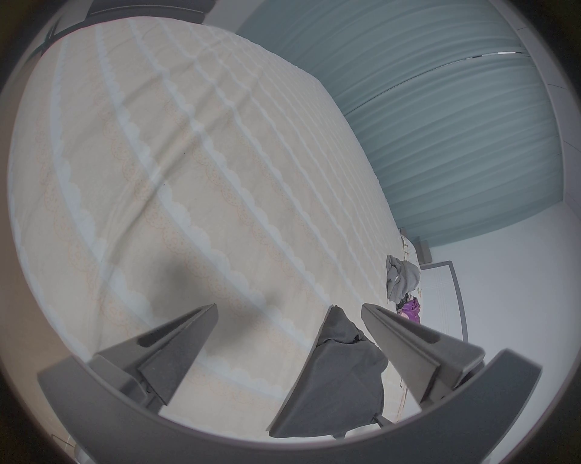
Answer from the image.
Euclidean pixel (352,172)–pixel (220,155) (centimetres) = 52.5
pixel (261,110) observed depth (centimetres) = 24.7
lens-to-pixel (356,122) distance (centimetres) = 116.5
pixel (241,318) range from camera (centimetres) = 14.0
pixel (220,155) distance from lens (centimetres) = 16.8
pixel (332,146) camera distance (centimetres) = 46.5
